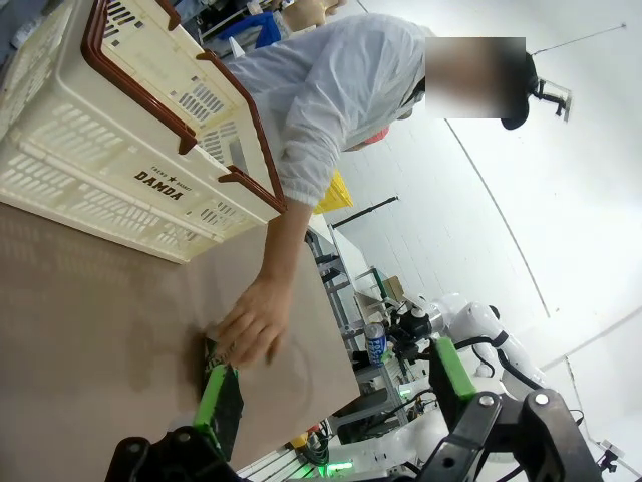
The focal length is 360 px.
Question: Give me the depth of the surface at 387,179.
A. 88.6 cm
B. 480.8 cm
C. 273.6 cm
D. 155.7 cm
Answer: B.

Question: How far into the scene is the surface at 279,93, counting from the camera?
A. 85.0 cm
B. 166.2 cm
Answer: A.

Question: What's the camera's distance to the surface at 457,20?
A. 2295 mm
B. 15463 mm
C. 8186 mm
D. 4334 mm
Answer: D.

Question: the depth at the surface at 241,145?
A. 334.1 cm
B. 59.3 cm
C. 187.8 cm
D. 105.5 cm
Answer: B.

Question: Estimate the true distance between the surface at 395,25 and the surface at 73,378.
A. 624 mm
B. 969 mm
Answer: B.

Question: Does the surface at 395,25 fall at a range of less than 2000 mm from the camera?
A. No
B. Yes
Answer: B.

